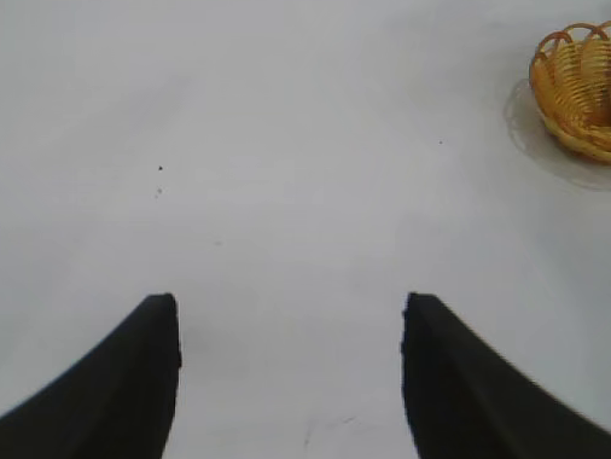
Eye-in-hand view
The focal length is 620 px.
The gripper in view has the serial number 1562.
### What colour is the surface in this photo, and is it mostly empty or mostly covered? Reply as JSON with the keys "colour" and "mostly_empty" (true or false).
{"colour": "white", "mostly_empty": true}

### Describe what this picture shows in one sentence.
A yellow woven basket, partly cut off at the upper right, sits on a pale, see-through round base on a mostly bare white surface with a few dark specks, while dark gripper fingers show at the bottom.

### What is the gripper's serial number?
Serial number 1562

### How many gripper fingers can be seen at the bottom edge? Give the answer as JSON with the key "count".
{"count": 2}

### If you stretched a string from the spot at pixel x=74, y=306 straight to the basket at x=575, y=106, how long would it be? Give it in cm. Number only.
36.0

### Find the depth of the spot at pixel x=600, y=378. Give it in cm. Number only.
34.2

